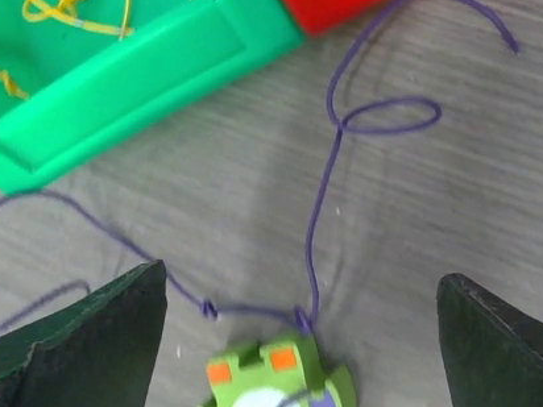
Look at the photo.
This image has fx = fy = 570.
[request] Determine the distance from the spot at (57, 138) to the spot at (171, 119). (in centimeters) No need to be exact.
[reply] 4 centimeters
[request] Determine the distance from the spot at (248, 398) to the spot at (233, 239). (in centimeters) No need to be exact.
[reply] 6 centimeters
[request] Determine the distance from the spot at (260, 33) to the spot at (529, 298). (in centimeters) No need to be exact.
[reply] 12 centimeters
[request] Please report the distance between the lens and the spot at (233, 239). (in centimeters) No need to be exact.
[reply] 21 centimeters
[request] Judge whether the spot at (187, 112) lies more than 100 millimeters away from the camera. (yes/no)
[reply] Yes
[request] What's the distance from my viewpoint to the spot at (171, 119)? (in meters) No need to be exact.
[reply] 0.22 meters
